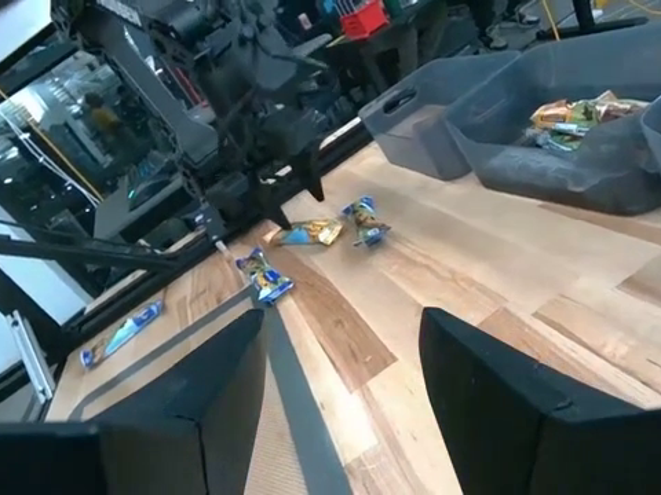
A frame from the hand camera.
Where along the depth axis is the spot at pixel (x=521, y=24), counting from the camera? about 341.8 centimetres
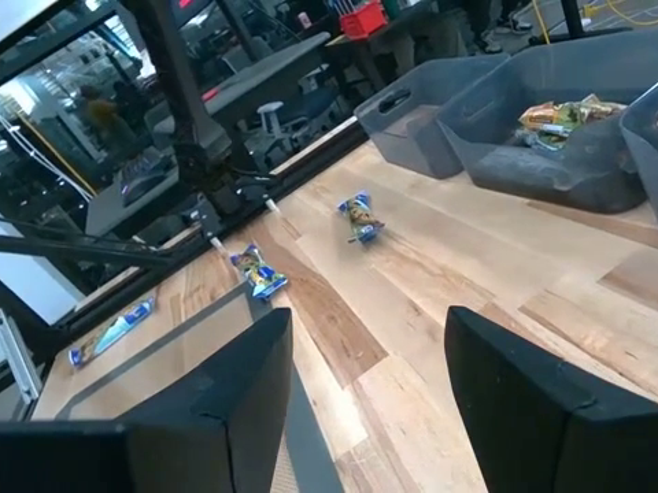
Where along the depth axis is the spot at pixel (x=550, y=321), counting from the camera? about 28.6 centimetres
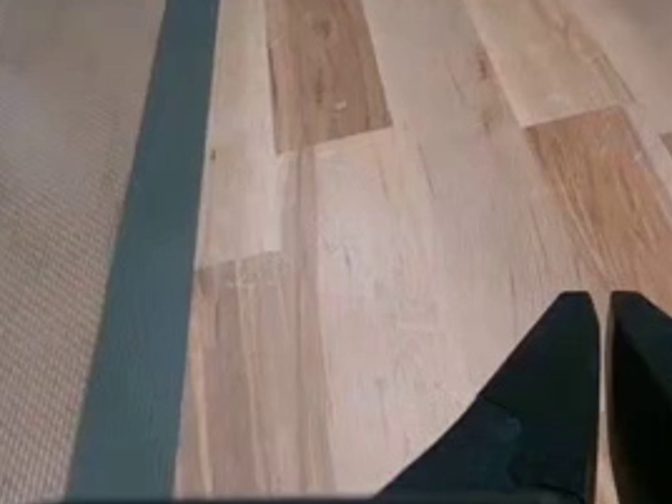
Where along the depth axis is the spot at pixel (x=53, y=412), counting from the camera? about 24.8 centimetres
